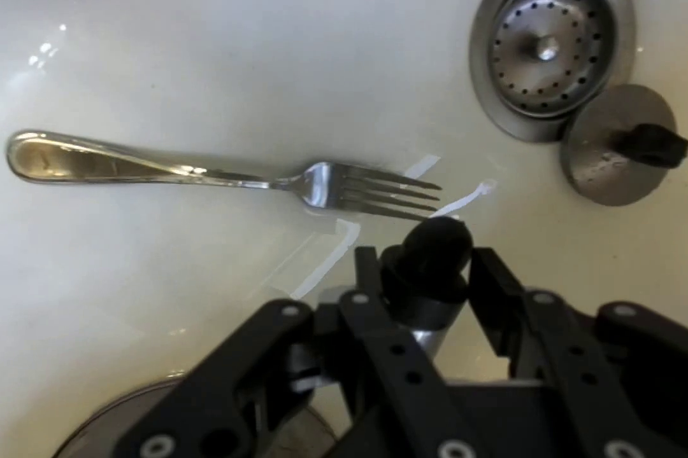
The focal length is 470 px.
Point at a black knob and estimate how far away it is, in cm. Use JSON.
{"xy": [655, 146], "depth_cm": 25.6}
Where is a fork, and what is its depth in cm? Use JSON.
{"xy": [213, 178], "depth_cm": 24.4}
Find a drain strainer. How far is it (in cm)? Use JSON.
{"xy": [547, 58], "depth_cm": 27.8}
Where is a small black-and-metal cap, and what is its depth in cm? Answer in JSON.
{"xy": [426, 293], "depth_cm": 16.0}
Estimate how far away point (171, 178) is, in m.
0.238
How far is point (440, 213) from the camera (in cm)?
28.5
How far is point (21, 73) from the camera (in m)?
0.211
